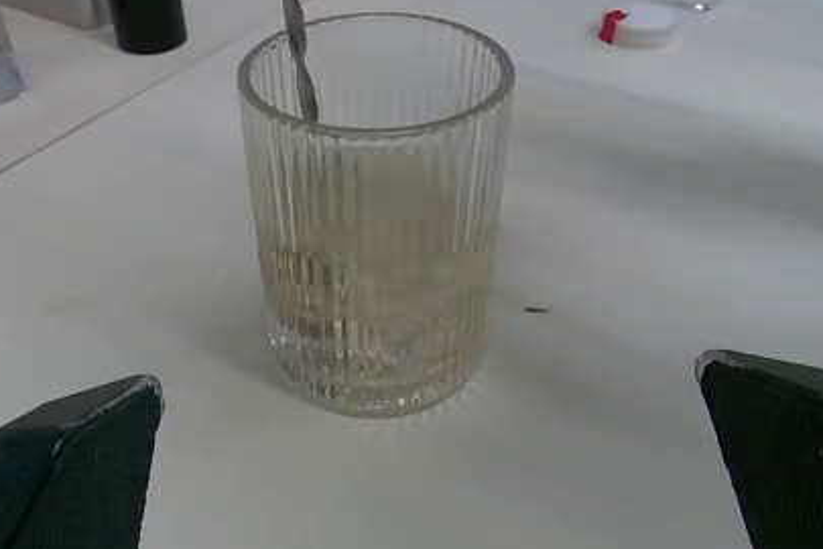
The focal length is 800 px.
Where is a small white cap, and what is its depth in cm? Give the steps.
Pixel: (635, 23)
Endpoints: (602, 25), (679, 25)
Size in pixels = 679 - 602 = 77 px
Actual size ≈ 3.9 cm
Depth = focal length * actual size / size in pixels = 800 * 3.9 / 77 = 40.5 cm
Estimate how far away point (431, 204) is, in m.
0.194
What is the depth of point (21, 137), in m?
0.370
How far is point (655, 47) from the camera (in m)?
0.410
